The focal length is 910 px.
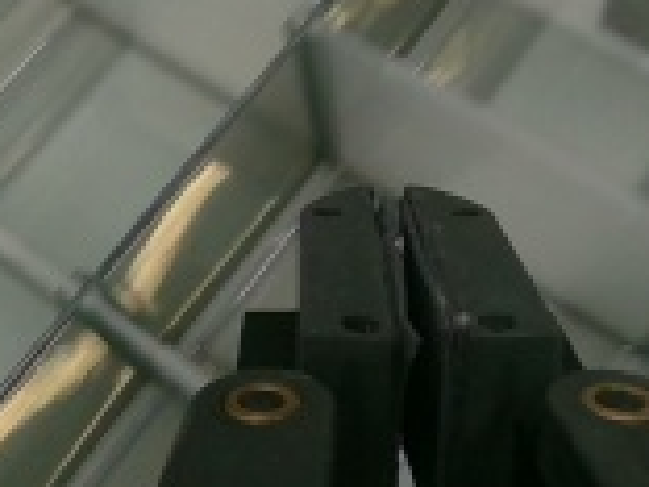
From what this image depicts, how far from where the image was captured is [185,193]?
0.401 feet

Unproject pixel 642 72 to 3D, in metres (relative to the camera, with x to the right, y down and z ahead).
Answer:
(0.058, -0.031, 0.164)

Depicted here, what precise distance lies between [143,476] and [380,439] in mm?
75

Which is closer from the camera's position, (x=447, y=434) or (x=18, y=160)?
(x=447, y=434)

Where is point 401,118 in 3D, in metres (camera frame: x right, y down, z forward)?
(0.011, -0.018, 0.132)

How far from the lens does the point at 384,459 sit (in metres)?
0.080

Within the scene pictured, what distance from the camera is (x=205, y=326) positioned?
0.151 m

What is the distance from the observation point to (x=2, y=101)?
174 mm

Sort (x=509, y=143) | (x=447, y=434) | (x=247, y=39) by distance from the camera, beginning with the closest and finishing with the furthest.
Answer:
(x=447, y=434) < (x=509, y=143) < (x=247, y=39)

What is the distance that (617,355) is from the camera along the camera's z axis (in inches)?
5.71

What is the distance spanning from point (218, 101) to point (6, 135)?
0.041 meters

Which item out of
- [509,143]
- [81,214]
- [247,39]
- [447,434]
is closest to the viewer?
[447,434]

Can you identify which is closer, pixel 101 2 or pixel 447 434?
pixel 447 434

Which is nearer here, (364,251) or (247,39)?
(364,251)

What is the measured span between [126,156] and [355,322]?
97 millimetres

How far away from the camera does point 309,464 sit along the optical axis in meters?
0.064

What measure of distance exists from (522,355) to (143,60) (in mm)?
120

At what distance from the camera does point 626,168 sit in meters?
0.157

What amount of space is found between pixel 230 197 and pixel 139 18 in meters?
0.048

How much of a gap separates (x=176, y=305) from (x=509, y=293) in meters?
0.073

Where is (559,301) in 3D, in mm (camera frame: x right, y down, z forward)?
(39, 10, 149)

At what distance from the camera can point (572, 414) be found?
0.070 m

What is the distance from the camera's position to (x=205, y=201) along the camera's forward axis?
13.0cm
